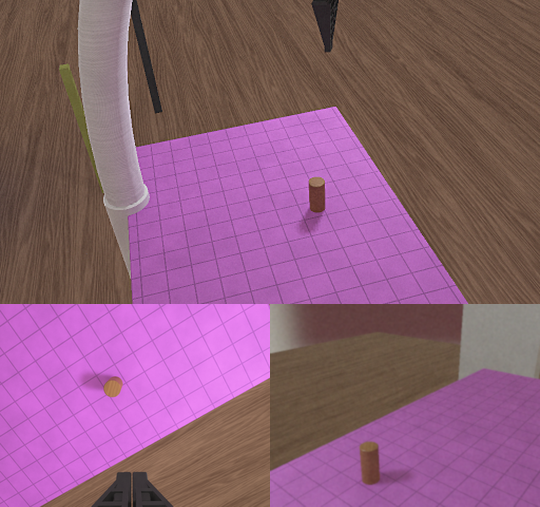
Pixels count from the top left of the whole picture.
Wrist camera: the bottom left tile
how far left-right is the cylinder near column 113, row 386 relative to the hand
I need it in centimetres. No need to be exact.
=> Should be 3 cm to the left.
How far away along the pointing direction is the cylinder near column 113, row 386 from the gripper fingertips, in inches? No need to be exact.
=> Approx. 10 in.
